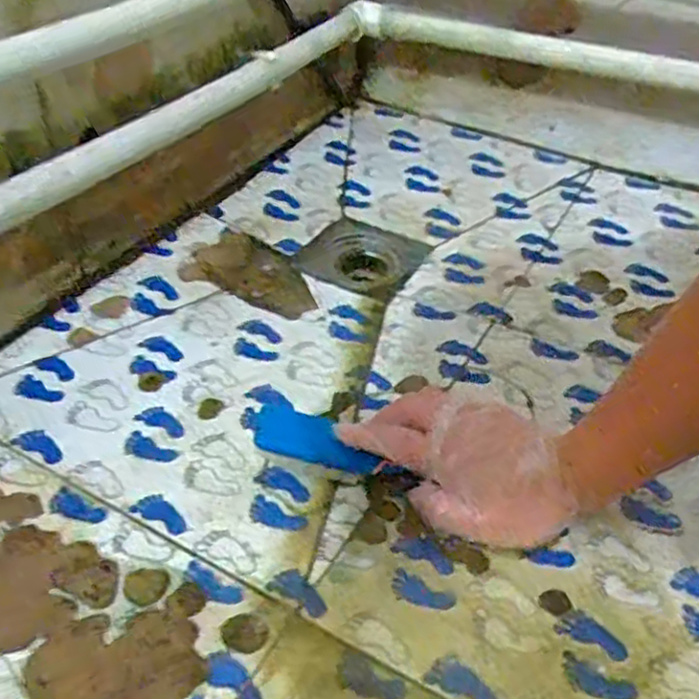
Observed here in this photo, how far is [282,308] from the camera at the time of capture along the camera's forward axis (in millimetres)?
617

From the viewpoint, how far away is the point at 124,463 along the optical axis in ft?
1.536

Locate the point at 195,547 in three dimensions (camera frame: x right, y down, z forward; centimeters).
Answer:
(-9.1, 11.7, 42.4)

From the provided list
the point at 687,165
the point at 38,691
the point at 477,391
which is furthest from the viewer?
the point at 687,165

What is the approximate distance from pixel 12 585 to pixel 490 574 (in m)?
0.268

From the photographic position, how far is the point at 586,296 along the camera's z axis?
0.629m

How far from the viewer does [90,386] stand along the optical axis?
51.9 centimetres

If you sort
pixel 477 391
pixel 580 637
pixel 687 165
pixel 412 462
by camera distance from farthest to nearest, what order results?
pixel 687 165, pixel 477 391, pixel 412 462, pixel 580 637

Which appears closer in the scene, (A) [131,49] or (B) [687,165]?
(A) [131,49]

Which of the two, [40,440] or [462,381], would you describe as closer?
[40,440]

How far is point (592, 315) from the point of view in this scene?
60.9 centimetres

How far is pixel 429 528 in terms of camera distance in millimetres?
438

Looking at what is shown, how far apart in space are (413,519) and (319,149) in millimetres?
508

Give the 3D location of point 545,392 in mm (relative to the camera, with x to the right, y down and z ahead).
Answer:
(145, 31, 532)

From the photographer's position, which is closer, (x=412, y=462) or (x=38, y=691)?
(x=38, y=691)

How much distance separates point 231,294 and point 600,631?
389 millimetres

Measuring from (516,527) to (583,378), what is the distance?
0.178 metres

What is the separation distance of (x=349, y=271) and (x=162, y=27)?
25.6 cm

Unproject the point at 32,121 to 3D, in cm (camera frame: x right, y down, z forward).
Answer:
(-22.8, -16.4, 51.8)

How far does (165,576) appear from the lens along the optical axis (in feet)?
1.336

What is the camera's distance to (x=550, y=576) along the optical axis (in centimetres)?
41.9

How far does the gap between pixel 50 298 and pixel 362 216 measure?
315mm

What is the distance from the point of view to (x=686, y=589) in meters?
0.412
